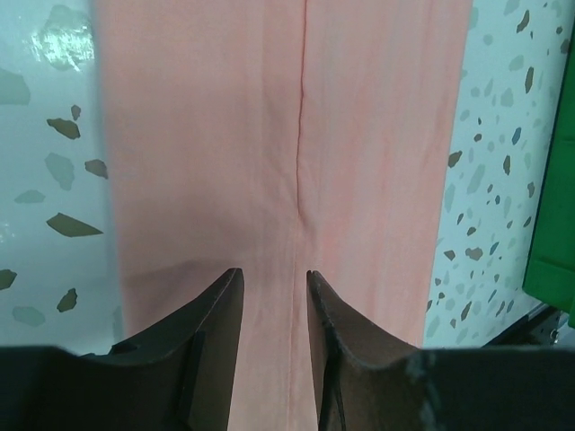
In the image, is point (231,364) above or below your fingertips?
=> Below.
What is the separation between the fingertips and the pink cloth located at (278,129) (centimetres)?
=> About 7.3 centimeters.
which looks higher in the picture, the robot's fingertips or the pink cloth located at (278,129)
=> The pink cloth located at (278,129).
